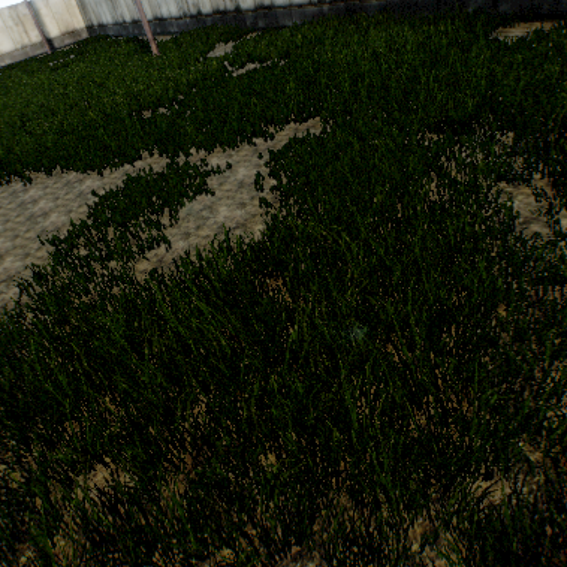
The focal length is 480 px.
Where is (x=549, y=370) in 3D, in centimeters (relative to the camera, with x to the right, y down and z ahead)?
(192, 62, 361)

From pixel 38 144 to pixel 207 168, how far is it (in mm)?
5320

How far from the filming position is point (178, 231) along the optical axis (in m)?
7.03

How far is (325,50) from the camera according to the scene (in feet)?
43.1

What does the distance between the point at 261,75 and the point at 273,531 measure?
1212cm

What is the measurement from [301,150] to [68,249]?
13.2 feet

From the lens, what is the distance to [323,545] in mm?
2910

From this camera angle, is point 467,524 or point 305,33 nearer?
point 467,524

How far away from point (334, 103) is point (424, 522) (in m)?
8.10

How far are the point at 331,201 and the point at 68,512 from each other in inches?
165

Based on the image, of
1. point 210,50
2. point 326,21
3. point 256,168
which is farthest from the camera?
point 210,50

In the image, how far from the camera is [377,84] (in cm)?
972

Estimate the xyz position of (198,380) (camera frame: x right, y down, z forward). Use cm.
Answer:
(-74, 82, 413)

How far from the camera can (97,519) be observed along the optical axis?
302 centimetres

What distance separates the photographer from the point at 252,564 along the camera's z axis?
2926mm

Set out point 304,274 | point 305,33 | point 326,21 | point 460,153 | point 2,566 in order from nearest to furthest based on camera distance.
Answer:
point 2,566 → point 304,274 → point 460,153 → point 305,33 → point 326,21

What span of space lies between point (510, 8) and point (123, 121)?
1003 cm

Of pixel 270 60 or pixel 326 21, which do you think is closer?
pixel 270 60

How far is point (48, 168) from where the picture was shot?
34.8 feet

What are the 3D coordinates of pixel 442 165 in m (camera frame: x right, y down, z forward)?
(2.16, -1.65, 6.62)

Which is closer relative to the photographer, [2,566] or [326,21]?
[2,566]

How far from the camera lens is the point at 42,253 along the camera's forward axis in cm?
746

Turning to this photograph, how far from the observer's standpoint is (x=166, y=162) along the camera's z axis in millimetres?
8917
